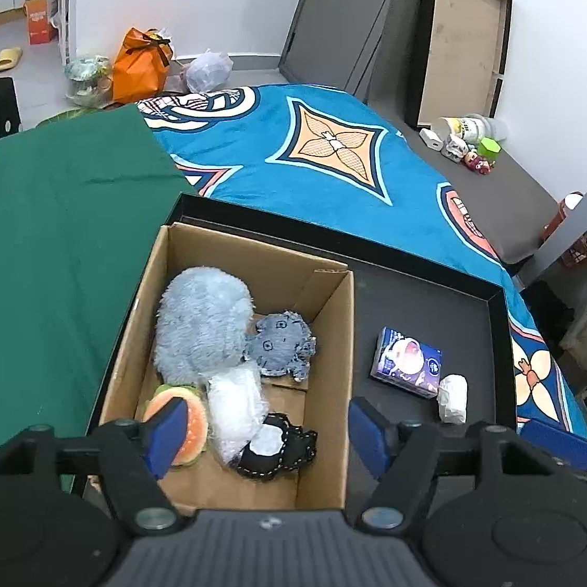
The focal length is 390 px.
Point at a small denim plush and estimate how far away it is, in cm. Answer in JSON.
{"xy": [281, 343], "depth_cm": 33.9}
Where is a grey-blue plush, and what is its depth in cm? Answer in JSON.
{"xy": [200, 325], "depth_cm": 27.4}
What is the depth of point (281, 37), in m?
1.43
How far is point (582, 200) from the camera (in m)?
0.40
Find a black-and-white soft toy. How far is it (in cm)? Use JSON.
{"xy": [279, 444], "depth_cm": 29.1}
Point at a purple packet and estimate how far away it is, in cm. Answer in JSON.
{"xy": [406, 362], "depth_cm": 36.9}
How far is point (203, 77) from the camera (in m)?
1.21
